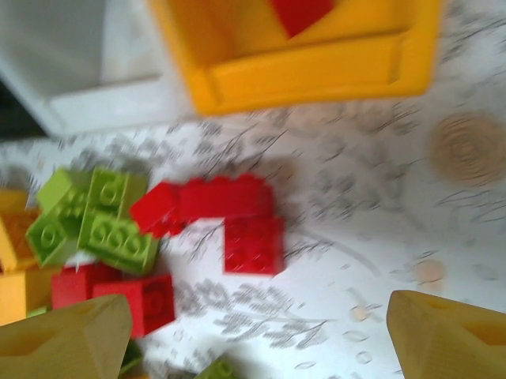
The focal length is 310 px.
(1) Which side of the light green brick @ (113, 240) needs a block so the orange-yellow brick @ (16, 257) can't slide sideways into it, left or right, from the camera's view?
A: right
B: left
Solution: B: left
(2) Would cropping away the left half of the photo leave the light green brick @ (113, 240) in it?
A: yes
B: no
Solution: B: no
